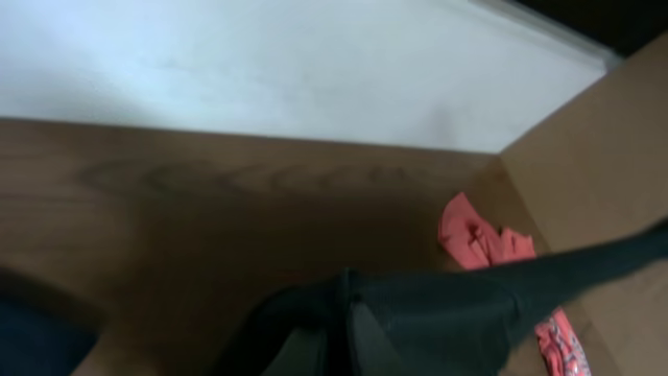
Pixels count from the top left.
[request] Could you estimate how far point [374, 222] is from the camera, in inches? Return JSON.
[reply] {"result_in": 27.3}
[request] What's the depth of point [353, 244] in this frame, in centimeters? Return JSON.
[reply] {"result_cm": 64.3}
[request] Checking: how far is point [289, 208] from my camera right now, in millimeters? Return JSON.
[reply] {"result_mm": 616}
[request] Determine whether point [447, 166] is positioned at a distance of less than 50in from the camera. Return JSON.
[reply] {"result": true}
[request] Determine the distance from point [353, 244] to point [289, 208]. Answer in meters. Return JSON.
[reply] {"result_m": 0.139}
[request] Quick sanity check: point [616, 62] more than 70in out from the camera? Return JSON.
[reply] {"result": false}
